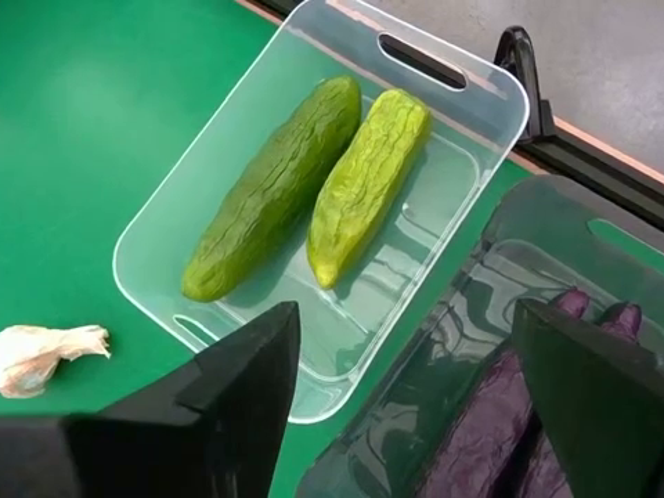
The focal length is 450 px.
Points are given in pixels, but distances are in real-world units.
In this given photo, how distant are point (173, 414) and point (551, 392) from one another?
69 mm

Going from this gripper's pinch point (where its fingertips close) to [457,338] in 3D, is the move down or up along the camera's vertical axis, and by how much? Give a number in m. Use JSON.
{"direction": "down", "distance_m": 0.036}

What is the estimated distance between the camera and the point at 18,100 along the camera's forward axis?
0.371 meters

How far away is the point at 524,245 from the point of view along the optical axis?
0.266 m

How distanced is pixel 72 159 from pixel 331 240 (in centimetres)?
22.8

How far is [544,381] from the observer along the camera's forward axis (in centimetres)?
8.7

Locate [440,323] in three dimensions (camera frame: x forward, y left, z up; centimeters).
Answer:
(27.1, -6.7, -4.5)

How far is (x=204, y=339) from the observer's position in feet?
0.953

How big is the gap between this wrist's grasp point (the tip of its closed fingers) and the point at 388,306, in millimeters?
175

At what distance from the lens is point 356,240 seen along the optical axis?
0.823 feet

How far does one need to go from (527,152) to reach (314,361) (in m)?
0.189

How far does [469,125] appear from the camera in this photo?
11.17 inches

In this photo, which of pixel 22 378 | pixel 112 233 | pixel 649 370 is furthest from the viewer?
pixel 112 233

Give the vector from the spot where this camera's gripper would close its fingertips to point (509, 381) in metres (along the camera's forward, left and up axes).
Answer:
(0.109, -0.072, -0.048)

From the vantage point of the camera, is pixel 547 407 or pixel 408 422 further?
pixel 408 422

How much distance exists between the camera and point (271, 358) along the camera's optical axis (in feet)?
0.282

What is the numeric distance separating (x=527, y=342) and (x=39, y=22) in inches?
18.12

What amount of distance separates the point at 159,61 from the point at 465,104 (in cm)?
24.2

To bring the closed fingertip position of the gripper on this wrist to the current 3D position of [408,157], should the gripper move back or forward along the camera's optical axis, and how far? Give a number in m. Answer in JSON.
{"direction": "forward", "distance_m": 0.152}

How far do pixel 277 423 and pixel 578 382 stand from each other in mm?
57

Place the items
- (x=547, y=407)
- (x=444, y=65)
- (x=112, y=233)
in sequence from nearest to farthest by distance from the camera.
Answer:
(x=547, y=407) < (x=444, y=65) < (x=112, y=233)

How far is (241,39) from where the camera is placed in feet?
1.140

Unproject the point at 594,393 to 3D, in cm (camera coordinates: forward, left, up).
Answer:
(7.1, -4.3, -2.4)

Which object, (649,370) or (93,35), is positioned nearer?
(649,370)

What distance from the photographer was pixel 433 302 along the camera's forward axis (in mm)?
277

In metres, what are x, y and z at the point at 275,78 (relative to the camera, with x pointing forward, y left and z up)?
(0.258, 0.032, 0.098)

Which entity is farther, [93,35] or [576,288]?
[93,35]
